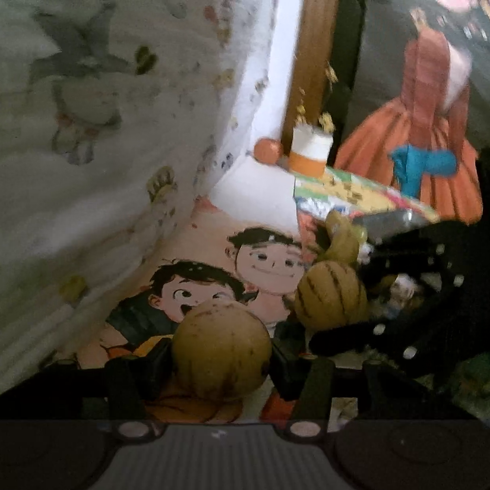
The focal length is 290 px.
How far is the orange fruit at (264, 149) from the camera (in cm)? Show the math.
Real size ≈ 6.0 cm
Endpoints: (253, 147), (282, 154)
Size in the image = √((282 - 253)² + (154 - 147)²) = 30 px
Depth = focal length × real size / size in the image = 290 × 6.0 / 30 = 58.0 cm
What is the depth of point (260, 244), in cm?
29.8
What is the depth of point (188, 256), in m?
0.252
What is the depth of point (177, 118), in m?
0.156
